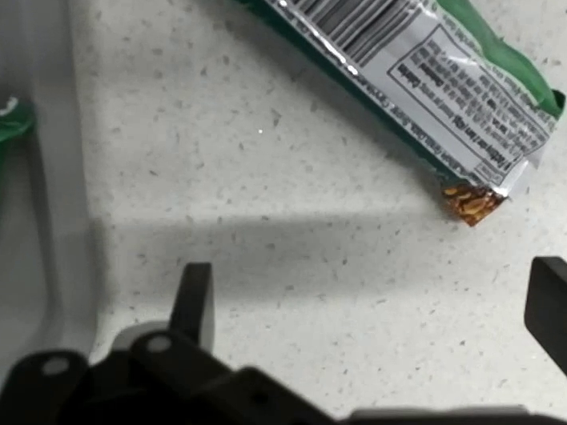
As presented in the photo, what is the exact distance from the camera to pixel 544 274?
152mm

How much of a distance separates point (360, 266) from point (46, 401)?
0.153 m

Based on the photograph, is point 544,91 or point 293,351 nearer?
point 544,91

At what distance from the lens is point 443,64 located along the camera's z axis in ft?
0.542

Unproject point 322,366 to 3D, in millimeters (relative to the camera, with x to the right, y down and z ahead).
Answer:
(17, 68, 257)

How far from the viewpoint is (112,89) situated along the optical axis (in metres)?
0.183

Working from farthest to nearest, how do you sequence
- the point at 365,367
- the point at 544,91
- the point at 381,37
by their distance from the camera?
the point at 365,367
the point at 544,91
the point at 381,37

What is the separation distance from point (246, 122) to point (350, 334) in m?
0.106

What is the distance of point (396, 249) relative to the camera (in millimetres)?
229

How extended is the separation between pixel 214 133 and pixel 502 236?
0.394 feet

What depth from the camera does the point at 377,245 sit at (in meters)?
0.227

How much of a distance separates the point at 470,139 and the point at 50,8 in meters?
0.126

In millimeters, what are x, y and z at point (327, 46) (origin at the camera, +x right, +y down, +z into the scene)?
(12, -46, 162)

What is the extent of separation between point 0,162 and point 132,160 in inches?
1.63

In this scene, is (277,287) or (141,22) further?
(277,287)

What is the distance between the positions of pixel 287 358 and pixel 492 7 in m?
0.157

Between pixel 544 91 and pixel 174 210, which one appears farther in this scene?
pixel 174 210

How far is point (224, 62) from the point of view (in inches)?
7.23

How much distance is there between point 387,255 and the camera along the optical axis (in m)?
0.230

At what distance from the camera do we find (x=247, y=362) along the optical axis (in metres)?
0.250

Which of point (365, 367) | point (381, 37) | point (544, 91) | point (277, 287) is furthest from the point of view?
point (365, 367)

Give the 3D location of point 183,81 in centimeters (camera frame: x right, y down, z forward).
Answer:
(-3.2, -4.2, 18.5)

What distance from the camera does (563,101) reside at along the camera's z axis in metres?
0.189
